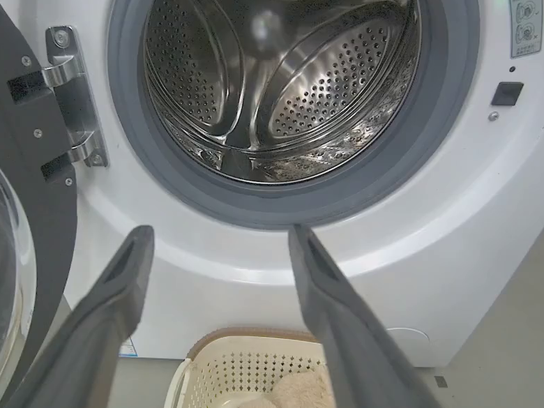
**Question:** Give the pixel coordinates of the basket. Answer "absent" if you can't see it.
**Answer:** (228,369)

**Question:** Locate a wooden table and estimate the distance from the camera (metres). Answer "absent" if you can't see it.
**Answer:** absent

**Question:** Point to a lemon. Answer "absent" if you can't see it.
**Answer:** absent

